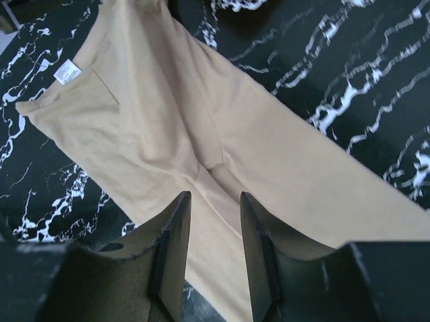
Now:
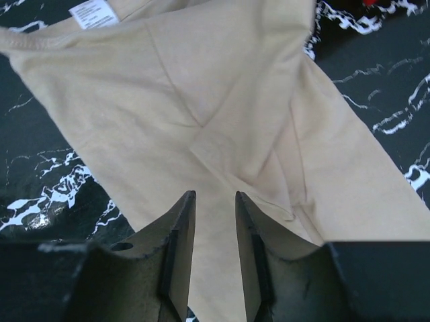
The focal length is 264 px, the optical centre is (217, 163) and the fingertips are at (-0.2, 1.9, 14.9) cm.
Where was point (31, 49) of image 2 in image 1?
[37, 109]
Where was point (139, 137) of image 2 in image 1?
[107, 144]
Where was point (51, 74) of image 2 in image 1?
[50, 119]
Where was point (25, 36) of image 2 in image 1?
[33, 102]
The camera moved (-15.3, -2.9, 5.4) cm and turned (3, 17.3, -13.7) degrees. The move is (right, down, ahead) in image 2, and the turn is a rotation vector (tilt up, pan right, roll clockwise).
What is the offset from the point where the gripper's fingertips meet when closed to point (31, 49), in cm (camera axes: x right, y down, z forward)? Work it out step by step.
In image 1: (37, 109)
Lens distortion: small
Without the rotation = (37, 109) rotated by (-3, -17.3, 13.7) degrees = (-85, 45)
Shift in x = -85 - 31 = -116 px
Pixels from centre = -85 - 217 = -302 px
Depth = (focal length * move right - pixels from centre * move ahead) / shift = (264 * (-15.3) - (-302) * 5.4) / (-116) = (-4039.2 - (-1630.8)) / (-116) = -2408.4 / (-116) = 20.8 cm
Right of the camera: about -14.9 cm
Down from the camera: about -9.1 cm
From the fingertips = (right, down, depth) - fingertips = (-14.9, -9.1, 20.8) - (-0.2, 1.9, 14.9) = (-14.7, -11.0, 5.9) cm
Between the fingers? no
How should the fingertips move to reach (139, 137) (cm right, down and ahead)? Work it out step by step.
In image 1: (107, 144)
Lens distortion: small
Without the rotation = (107, 144) rotated by (-3, -17.3, 13.7) degrees = (6, 114)
Shift in x = 6 - 139 = -133 px
Pixels from centre = 6 - 217 = -211 px
Depth = (focal length * move right - pixels from centre * move ahead) / shift = (264 * (-15.3) - (-211) * 5.4) / (-133) = (-4039.2 - (-1139.4)) / (-133) = -2899.8 / (-133) = 21.8 cm
Right of the camera = (x - centre x) * depth / focal length = (139 - 217) * 21.8 / 264 = -6.4 cm
Down from the camera = (y - centre y) * depth / focal length = (137 - 163) * 21.8 / 264 = -2.1 cm
From the fingertips = (right, down, depth) - fingertips = (-6.4, -2.1, 21.8) - (-0.2, 1.9, 14.9) = (-6.2, -4.0, 6.9) cm
Between the fingers? no
